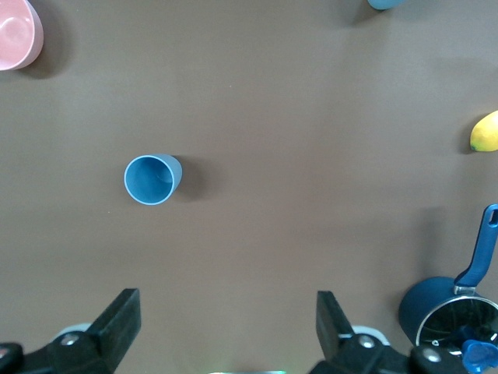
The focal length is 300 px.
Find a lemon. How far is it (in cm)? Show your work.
Position in the image: (484, 132)
Opposite edges: (483, 118), (483, 151)
Span in pixels = 151 - 118 = 33 px
Actual span ~ 5.8 cm
Distance from the camera = focal length * actual span / span in pixels = 300 * 5.8 / 33 = 52.7 cm
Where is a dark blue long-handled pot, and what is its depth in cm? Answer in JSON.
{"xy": [450, 312], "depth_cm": 54.3}
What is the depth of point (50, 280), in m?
0.622
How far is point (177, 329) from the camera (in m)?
0.642
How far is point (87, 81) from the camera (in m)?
0.537
